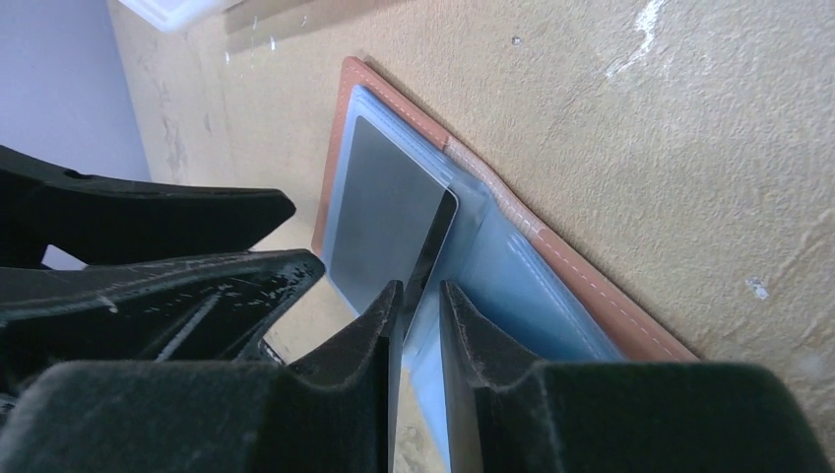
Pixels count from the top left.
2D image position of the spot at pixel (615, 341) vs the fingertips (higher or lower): lower
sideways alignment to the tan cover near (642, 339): right 54 mm
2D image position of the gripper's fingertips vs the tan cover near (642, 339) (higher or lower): higher
